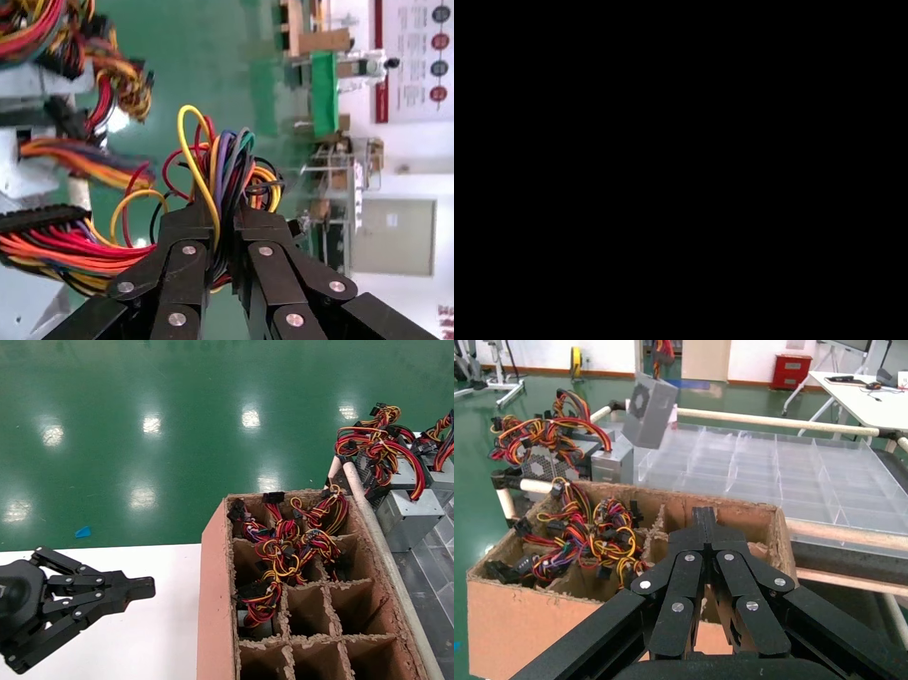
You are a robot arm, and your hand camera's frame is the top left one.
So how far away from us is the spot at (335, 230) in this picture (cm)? about 411.5 centimetres
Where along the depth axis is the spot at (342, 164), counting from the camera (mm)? about 3939 millimetres
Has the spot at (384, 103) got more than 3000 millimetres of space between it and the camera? yes
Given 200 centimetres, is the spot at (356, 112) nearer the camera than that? no
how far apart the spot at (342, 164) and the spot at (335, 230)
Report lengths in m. about 0.634 metres
